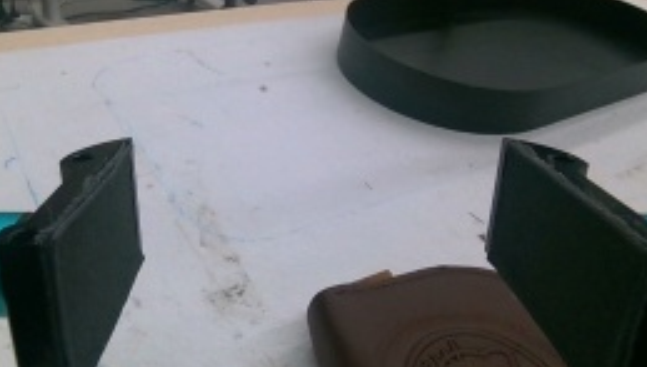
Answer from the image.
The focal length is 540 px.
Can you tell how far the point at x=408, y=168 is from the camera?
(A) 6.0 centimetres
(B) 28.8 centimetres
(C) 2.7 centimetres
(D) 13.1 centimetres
B
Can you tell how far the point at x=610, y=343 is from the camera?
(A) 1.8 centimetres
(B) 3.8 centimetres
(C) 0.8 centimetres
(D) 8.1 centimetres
D
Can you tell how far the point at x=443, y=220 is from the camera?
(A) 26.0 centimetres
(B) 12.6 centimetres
A
